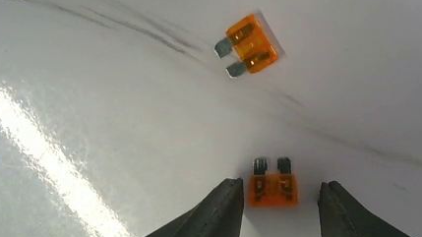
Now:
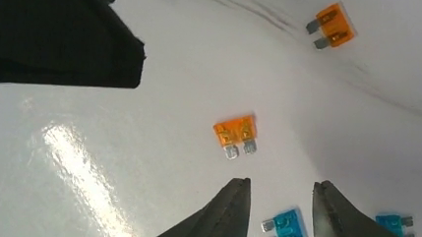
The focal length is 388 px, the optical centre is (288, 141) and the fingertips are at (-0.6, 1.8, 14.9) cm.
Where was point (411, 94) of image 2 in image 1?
[360, 128]
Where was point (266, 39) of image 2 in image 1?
[162, 68]
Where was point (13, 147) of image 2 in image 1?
out of view
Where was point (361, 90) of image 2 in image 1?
[295, 128]
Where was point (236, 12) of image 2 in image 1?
[119, 33]
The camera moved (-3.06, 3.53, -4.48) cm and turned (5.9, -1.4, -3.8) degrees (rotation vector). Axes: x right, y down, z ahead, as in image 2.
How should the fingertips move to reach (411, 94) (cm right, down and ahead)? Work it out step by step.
In image 1: (360, 128)
Lens distortion: small
Without the rotation = (360, 128) rotated by (-5.9, 1.4, 3.8) degrees = (369, 173)
Disparity in y = 173 - 94 = 79 px
Pixels from centre = 173 - 141 = 32 px
Depth = (focal length · move down - pixels from centre · move ahead) / disparity = (388 · 3.53 - 32 · (-4.48)) / 79 = (1369.64 - (-143.36)) / 79 = 1513 / 79 = 19.2 cm
Right of the camera = (x - centre x) · depth / focal length = (411 - 288) · 19.2 / 388 = 6.1 cm
Down from the camera = (y - centre y) · depth / focal length = (94 - 141) · 19.2 / 388 = -2.3 cm
From the fingertips = (right, down, depth) - fingertips = (6.1, -2.3, 19.2) - (-0.6, 1.8, 14.9) = (6.7, -4.1, 4.3) cm
Between the fingers? no
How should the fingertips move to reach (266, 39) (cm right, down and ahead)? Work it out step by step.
In image 1: (162, 68)
Lens distortion: small
Without the rotation = (162, 68) rotated by (-5.9, 1.4, 3.8) degrees = (178, 101)
Disparity in x = 178 - 266 = -88 px
Pixels from centre = 178 - 288 = -110 px
Depth = (focal length · move right - pixels from centre · move ahead) / disparity = (388 · (-3.06) - (-110) · (-4.48)) / (-88) = (-1187.28 - 492.8) / (-88) = -1680.08 / (-88) = 19.1 cm
Right of the camera = (x - centre x) · depth / focal length = (266 - 288) · 19.1 / 388 = -1.1 cm
Down from the camera = (y - centre y) · depth / focal length = (39 - 141) · 19.1 / 388 = -5.0 cm
From the fingertips = (right, down, depth) - fingertips = (-1.1, -5.0, 19.1) - (-0.6, 1.8, 14.9) = (-0.5, -6.8, 4.2) cm
Between the fingers? no
